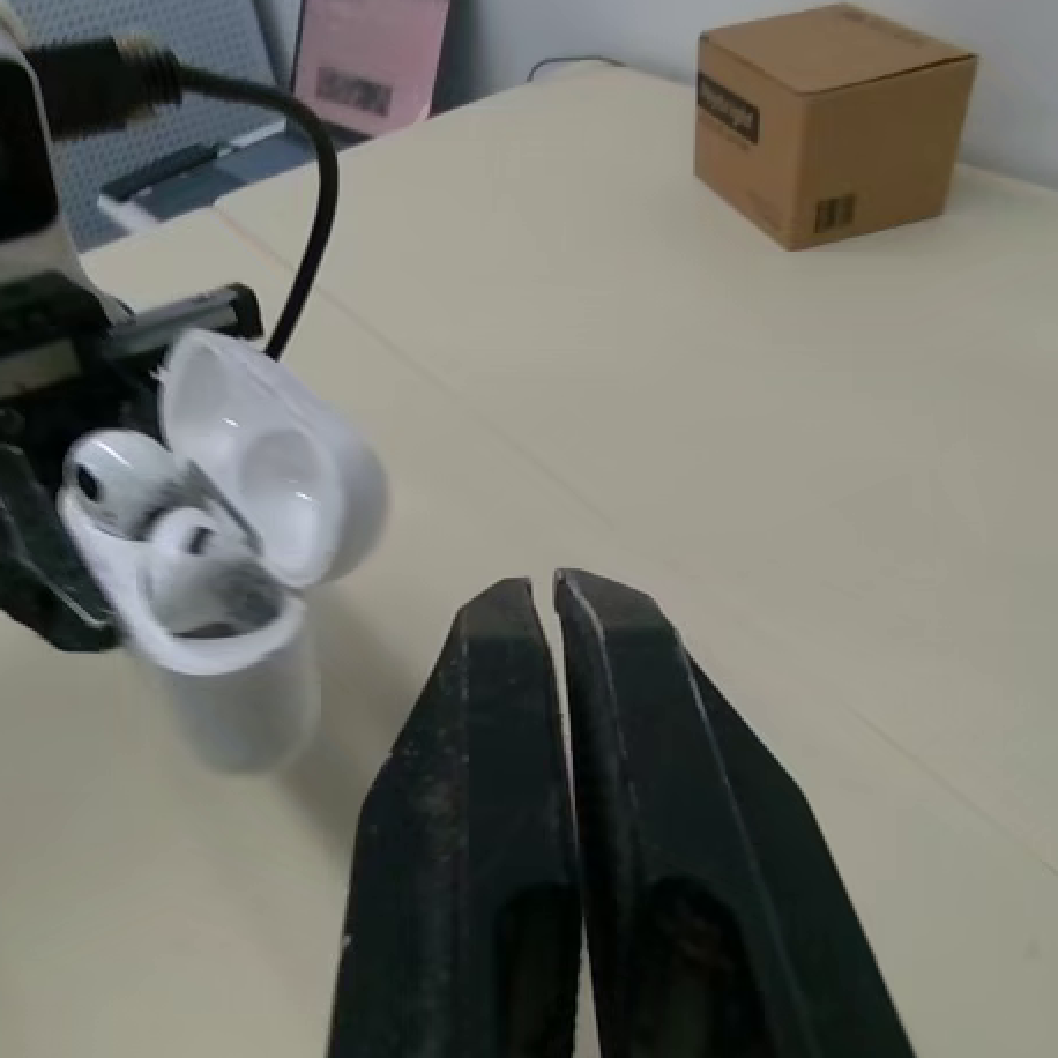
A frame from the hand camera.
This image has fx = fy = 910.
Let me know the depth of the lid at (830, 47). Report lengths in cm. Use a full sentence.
The estimated depth of the lid at (830, 47) from the camera is 53.1 centimetres.
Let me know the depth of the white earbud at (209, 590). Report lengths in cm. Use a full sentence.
The estimated depth of the white earbud at (209, 590) from the camera is 11.3 centimetres.
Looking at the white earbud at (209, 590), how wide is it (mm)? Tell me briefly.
Width-wise, the white earbud at (209, 590) comes in at 15 millimetres.
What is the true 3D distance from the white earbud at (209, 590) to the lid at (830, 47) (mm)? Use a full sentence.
The segment joining the white earbud at (209, 590) and the lid at (830, 47) has a length of 563 millimetres.
